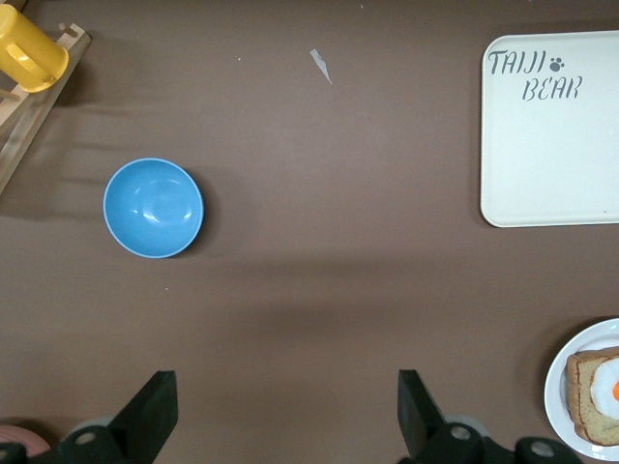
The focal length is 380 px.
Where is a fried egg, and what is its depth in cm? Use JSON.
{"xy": [604, 382], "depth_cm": 53.3}
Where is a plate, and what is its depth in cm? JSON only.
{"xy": [548, 84], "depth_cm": 52.3}
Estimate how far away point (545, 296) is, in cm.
56.1
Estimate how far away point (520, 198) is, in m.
0.541
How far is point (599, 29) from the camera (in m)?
0.516
